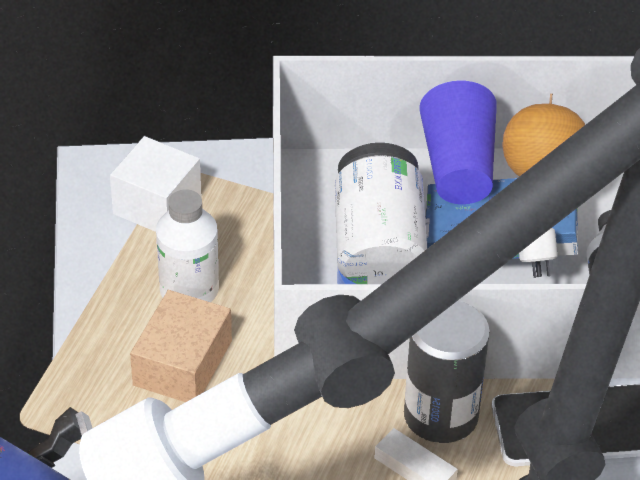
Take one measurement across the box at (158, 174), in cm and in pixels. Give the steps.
Actual size ≈ 8.0 cm
Endpoints: (139, 224), (170, 147)
Size in the image = √((170 - 139)² + (224 - 147)²) = 83 px
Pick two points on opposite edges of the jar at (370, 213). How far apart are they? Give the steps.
Actual size ≈ 7.9 cm
Endpoints: (336, 215), (424, 212)
Size in the image = √((424 - 336)² + (215 - 212)²) = 88 px
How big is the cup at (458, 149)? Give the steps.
Actual size ≈ 11.5 cm
Endpoints: (458, 81), (458, 203)
Size in the image = 203 - 81 = 122 px
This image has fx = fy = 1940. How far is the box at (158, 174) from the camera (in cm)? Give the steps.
Depth = focal length · actual size / size in the image = 1940 · 8.0 / 83 = 187.0 cm
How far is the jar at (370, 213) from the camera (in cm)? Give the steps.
Depth = focal length · actual size / size in the image = 1940 · 7.9 / 88 = 174.2 cm
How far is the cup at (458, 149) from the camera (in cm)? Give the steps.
Depth = focal length · actual size / size in the image = 1940 · 11.5 / 122 = 182.9 cm
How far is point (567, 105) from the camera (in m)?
1.90
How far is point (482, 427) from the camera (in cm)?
169.9
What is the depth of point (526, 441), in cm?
154.1
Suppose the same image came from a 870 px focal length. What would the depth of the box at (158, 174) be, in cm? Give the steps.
Depth = focal length · actual size / size in the image = 870 · 8.0 / 83 = 83.9 cm
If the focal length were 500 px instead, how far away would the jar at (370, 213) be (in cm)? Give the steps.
Depth = focal length · actual size / size in the image = 500 · 7.9 / 88 = 44.9 cm
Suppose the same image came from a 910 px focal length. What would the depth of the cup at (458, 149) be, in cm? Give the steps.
Depth = focal length · actual size / size in the image = 910 · 11.5 / 122 = 85.8 cm
